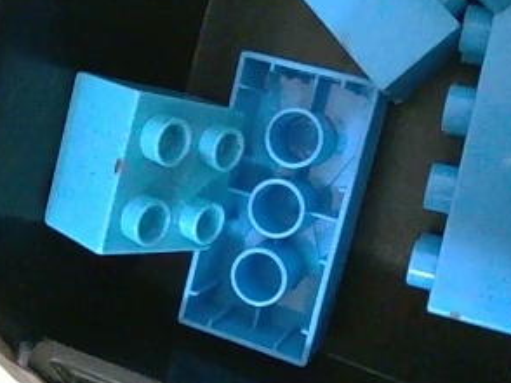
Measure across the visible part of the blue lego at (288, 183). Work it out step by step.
Actual size ≈ 6.3 cm
Opposite edges: (249, 347), (316, 68)
Size in the image = sqrt((316 - 249)^2 + (347 - 68)^2) = 287 px
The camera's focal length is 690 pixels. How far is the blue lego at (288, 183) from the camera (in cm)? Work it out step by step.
Distance = focal length * actual size / size in the image = 690 * 6.3 / 287 = 15.1 cm
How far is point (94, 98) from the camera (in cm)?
13.1
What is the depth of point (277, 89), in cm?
15.8
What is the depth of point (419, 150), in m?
0.162
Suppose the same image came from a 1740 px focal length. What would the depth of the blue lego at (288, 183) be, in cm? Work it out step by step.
Distance = focal length * actual size / size in the image = 1740 * 6.3 / 287 = 38.2 cm
